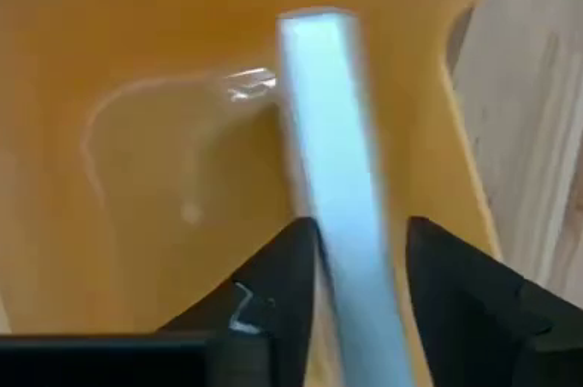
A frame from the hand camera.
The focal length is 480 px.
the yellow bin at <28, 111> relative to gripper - left: 9 cm, then up: 2 cm, then forward: 3 cm
